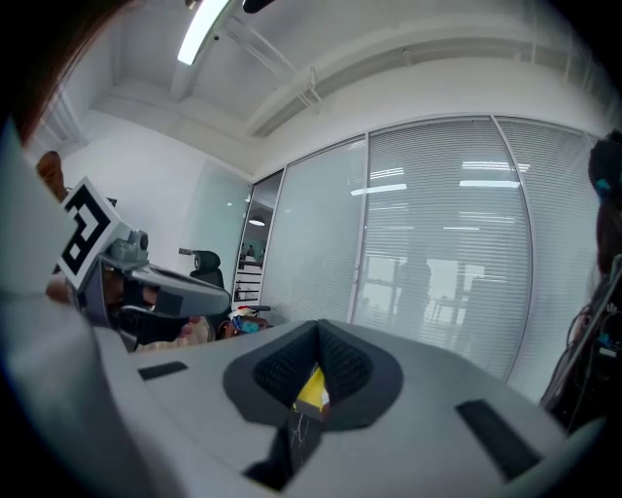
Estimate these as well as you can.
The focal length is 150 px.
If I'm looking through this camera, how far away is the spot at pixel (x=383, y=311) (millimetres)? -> 805 mm.
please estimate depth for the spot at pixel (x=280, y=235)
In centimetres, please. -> 154.3 cm.
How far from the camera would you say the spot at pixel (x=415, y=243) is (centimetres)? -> 76.9 cm.
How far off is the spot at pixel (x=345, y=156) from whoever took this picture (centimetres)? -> 122.4 cm.
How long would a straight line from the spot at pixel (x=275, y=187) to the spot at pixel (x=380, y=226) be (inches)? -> 67.5 in.
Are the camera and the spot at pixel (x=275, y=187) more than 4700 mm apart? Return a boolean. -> False
